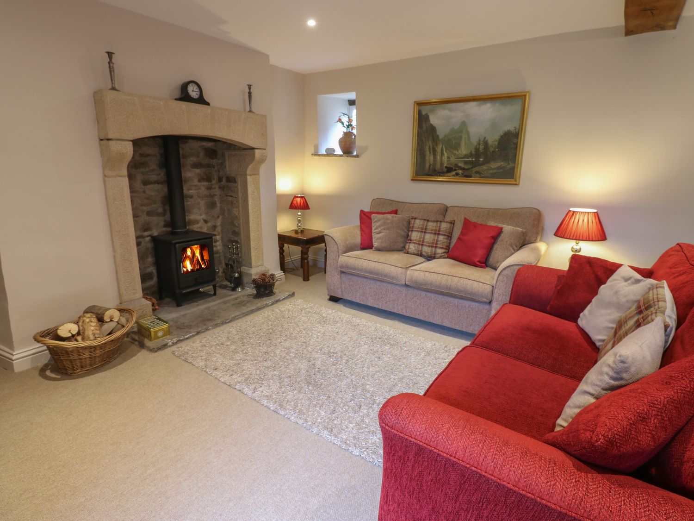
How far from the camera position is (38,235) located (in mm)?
2586

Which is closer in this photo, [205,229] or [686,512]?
[686,512]

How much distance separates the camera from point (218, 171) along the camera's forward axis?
13.9 feet

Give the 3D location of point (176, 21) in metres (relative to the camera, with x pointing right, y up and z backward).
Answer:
(-1.36, 1.89, -3.06)

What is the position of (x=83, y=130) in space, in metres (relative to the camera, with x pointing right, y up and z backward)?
(-1.86, 0.92, -2.72)

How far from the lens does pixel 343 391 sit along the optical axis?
242cm

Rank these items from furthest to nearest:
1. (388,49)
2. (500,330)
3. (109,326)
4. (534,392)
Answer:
(388,49)
(109,326)
(500,330)
(534,392)

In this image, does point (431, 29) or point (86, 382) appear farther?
point (431, 29)

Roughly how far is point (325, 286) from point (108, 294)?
7.07 ft

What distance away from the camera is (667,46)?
2893mm

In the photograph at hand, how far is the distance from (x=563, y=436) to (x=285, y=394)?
169 cm

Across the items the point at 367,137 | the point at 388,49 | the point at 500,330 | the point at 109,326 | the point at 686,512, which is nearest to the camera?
the point at 686,512

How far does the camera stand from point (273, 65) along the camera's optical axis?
441 centimetres

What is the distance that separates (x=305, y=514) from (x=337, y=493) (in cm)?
17

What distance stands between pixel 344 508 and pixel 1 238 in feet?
8.53

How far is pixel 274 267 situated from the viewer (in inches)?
175

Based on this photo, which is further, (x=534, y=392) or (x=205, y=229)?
(x=205, y=229)

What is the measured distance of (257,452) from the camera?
192 cm

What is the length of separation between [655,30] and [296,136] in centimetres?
357

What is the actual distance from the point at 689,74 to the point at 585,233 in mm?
1335

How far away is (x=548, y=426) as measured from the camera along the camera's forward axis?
53.9 inches

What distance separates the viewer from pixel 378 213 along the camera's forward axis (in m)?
4.04

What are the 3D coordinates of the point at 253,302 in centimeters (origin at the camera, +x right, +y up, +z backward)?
(-91, -41, -377)
